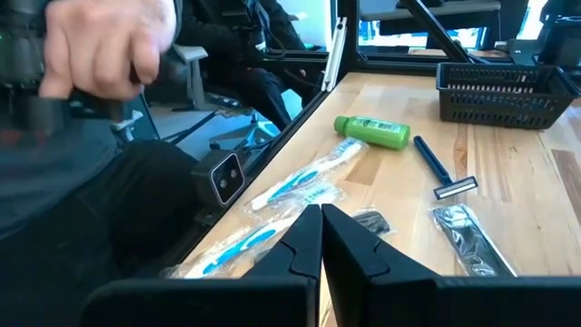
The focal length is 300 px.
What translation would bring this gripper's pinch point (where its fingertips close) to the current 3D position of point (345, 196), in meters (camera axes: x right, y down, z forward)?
(0.042, 0.016, 0.202)

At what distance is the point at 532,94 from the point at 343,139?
236mm

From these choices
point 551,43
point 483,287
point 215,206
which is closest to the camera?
point 483,287

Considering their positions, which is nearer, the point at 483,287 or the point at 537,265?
the point at 483,287

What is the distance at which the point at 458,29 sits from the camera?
2.786 ft

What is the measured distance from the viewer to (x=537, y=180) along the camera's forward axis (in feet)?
0.999

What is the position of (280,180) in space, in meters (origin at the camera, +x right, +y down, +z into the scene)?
(-0.018, 0.019, 0.344)

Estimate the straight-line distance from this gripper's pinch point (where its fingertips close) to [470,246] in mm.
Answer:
196

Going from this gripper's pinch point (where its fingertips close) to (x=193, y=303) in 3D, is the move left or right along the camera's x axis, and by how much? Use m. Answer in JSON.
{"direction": "left", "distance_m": 0.023}

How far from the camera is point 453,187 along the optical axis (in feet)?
0.940

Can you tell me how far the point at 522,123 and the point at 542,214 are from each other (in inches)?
6.70

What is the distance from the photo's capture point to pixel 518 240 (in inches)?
9.68

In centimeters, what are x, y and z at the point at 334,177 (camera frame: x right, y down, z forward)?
(4.5, 1.6, 34.1)

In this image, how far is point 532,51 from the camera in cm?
55.6

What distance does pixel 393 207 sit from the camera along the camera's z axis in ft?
0.958

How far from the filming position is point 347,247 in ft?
0.231

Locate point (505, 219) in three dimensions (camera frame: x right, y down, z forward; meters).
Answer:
(0.192, 0.051, 0.266)

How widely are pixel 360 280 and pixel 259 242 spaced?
217 mm

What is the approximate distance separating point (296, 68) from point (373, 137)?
0.374 metres

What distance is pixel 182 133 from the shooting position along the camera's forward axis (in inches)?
88.60

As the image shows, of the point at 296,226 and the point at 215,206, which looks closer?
the point at 296,226

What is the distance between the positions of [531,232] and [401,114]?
0.810ft

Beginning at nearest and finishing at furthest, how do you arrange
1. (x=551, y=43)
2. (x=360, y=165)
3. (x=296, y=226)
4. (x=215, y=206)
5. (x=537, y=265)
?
(x=296, y=226) < (x=537, y=265) < (x=215, y=206) < (x=360, y=165) < (x=551, y=43)

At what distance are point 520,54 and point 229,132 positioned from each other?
1878 mm

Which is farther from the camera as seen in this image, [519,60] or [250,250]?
[519,60]

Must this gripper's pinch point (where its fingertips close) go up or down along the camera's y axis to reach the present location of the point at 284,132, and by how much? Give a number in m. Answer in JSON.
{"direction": "up", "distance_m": 0.065}

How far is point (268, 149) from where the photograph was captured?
399 mm
